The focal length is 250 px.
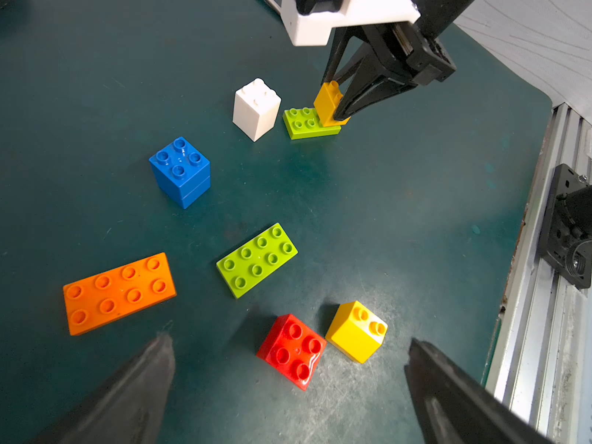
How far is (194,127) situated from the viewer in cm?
24.2

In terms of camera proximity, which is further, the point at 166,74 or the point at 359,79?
the point at 166,74

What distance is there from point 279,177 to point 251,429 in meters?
0.190

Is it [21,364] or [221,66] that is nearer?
[21,364]

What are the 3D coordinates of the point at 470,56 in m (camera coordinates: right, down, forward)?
(0.325, -0.289, 0.462)

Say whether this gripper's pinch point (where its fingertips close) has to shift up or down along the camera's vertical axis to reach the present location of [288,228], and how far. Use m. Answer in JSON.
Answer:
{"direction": "up", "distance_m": 0.043}

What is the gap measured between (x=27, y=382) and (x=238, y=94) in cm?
24.1

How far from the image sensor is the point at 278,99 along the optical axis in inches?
9.35

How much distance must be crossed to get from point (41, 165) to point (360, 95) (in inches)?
10.64

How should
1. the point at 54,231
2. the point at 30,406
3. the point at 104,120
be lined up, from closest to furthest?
the point at 30,406 < the point at 54,231 < the point at 104,120

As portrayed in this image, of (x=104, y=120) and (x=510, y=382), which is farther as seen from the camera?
(x=510, y=382)

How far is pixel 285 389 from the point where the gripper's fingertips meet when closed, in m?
0.112

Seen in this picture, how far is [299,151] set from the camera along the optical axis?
268 millimetres

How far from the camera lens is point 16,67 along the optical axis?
0.695ft

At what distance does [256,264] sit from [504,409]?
165mm

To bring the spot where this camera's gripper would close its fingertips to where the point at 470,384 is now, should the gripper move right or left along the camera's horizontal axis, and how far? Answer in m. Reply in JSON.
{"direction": "right", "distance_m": 0.051}

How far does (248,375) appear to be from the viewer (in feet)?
0.596

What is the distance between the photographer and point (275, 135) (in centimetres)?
26.6

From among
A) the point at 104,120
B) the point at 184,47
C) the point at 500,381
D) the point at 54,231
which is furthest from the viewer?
the point at 184,47

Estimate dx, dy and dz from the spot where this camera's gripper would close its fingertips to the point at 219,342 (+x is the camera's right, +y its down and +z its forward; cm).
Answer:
(-5.5, 3.4, 8.7)

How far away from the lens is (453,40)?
0.470 metres

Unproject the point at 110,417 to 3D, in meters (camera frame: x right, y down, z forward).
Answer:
(-0.047, 0.046, 0.063)

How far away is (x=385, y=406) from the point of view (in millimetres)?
202

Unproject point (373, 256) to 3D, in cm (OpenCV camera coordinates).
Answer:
(7.6, 3.1, 24.7)

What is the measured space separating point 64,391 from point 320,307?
176 millimetres

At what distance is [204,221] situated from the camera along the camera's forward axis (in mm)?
212

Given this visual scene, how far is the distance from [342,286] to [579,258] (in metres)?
0.326
